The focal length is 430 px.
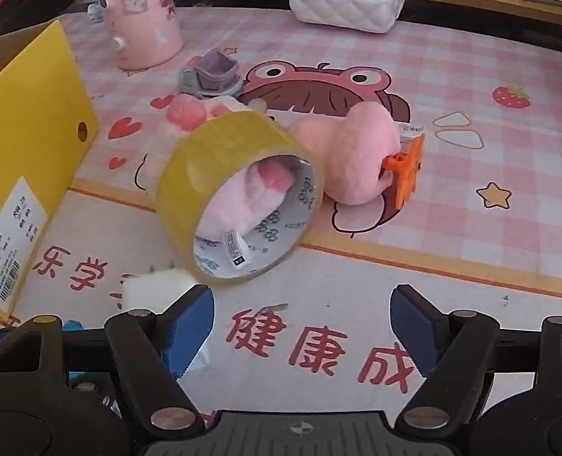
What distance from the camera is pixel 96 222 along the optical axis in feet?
0.985

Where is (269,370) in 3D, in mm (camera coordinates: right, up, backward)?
(-6, -74, -216)

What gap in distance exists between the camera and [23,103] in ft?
0.863

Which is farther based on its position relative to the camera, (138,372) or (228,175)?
(228,175)

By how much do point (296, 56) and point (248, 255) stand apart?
0.896ft

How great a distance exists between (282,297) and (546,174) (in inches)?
8.56

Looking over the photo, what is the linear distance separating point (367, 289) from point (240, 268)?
0.240 ft

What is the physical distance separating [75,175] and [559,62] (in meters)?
0.511

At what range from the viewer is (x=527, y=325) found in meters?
0.209

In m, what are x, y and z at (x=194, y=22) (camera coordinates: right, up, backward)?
(-0.120, 0.275, -0.528)

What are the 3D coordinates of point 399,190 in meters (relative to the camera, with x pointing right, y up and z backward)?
(0.071, 0.022, -0.250)

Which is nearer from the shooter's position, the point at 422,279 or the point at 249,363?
the point at 249,363

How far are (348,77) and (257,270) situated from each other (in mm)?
231

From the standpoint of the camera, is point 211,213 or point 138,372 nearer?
point 138,372

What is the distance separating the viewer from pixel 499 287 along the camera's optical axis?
22.7cm

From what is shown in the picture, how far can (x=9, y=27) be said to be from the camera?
61.6 cm

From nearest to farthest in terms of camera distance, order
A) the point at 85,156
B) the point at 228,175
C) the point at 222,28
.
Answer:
the point at 228,175 < the point at 85,156 < the point at 222,28

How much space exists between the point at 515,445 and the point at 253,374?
179 millimetres

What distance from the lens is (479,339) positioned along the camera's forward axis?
8.0cm

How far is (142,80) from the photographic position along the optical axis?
0.435 m

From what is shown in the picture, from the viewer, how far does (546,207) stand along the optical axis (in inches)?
10.23

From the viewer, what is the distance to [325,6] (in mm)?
435

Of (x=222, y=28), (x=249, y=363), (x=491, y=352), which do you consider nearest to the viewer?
(x=491, y=352)
